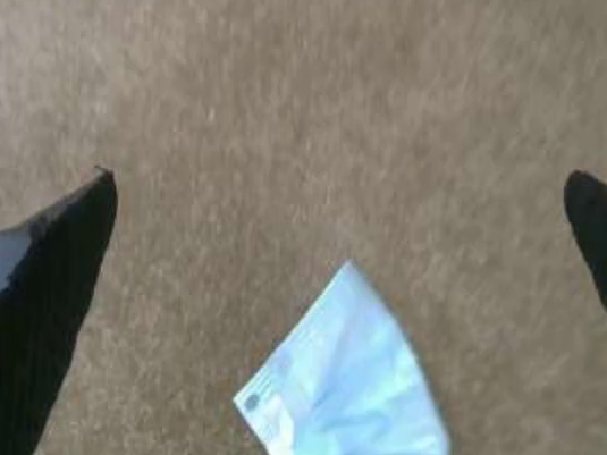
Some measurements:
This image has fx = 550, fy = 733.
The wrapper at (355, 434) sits 28.2 cm from the camera.
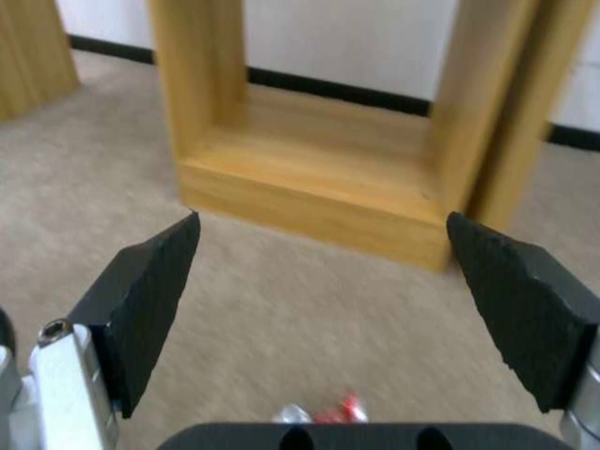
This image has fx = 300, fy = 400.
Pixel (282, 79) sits 119.6 cm from the camera.
